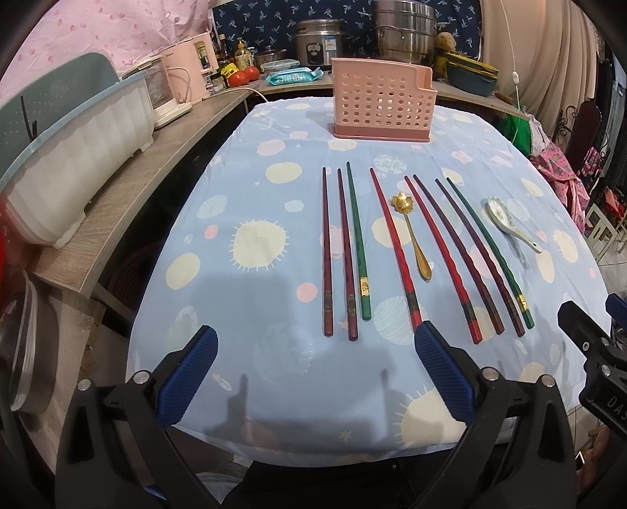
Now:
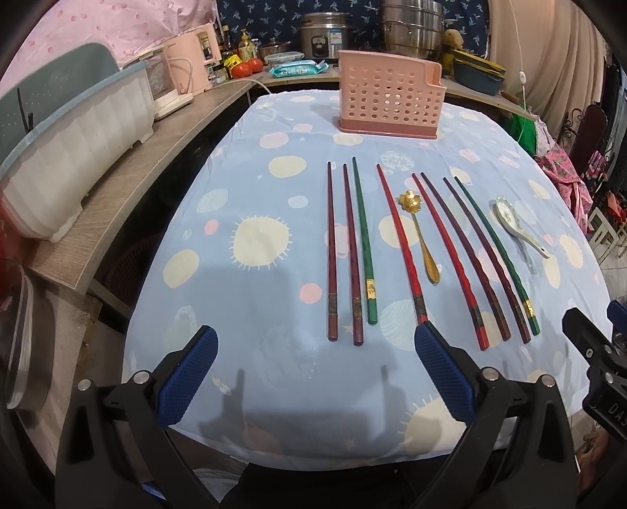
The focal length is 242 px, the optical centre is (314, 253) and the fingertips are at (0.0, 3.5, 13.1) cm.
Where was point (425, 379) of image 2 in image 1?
[421, 373]
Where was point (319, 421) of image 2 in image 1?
[316, 415]
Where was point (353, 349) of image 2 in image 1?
[348, 343]
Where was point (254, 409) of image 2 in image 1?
[253, 403]
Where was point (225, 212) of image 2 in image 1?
[225, 218]
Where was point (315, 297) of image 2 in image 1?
[311, 296]
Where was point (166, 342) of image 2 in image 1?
[167, 342]
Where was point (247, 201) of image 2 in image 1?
[245, 207]
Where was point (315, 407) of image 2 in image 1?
[312, 400]
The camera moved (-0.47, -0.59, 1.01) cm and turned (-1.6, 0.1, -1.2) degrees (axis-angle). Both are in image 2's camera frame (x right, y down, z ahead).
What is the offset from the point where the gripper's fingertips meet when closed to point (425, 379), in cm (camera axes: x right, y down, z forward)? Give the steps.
In image 1: (421, 373)
Lens distortion: too large to triangulate
Depth ≈ 15.4 cm
Right of the camera ≈ 8.7 cm
Down from the camera ≈ 9.8 cm
From the fingertips = (right, down, depth) − fingertips = (8.7, 9.8, 15.4) − (0.0, 3.5, 13.1) = (8.7, 6.3, 2.3) cm
Between the fingers? no
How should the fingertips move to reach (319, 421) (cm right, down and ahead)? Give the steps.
In image 1: (316, 415)
Lens distortion: too large to triangulate
Depth ≈ 14.4 cm
Right of the camera ≈ 0.4 cm
Down from the camera ≈ 12.2 cm
From the fingertips = (right, down, depth) − fingertips = (0.4, 12.2, 14.4) − (0.0, 3.5, 13.1) = (0.4, 8.7, 1.3) cm
Between the fingers? no
